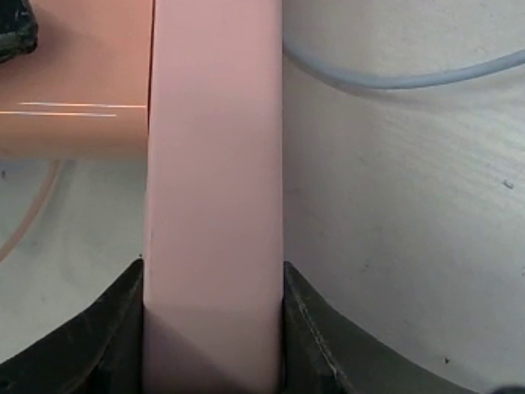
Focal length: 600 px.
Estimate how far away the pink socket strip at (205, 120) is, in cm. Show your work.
True span ≈ 2.6 cm
Opposite edges: (150, 120), (279, 120)
Span in pixels = 279 − 150 = 129 px
Distance from the camera = focal length × true span ÷ span in pixels = 600 × 2.6 ÷ 129 = 12.1 cm
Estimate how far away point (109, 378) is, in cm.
8.7
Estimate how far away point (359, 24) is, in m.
0.17
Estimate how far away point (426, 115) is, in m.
0.16
